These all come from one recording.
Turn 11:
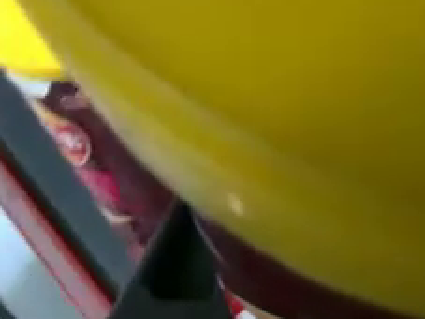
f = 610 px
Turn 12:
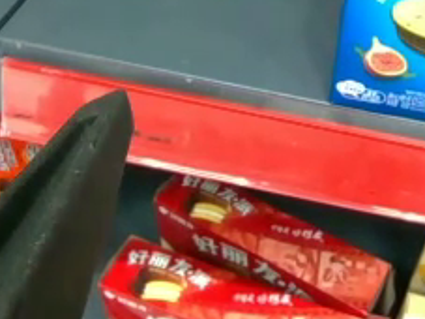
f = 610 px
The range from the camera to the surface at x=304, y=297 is 53.3 centimetres.
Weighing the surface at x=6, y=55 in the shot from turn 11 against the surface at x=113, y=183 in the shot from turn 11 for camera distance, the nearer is the surface at x=6, y=55 in the shot from turn 11.
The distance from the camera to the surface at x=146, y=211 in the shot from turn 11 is 26.4 centimetres.
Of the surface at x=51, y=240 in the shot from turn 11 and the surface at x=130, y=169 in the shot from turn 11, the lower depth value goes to the surface at x=130, y=169 in the shot from turn 11.
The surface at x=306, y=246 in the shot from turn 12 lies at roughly 54.5 centimetres from the camera.
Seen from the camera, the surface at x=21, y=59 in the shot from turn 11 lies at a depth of 20.0 centimetres.
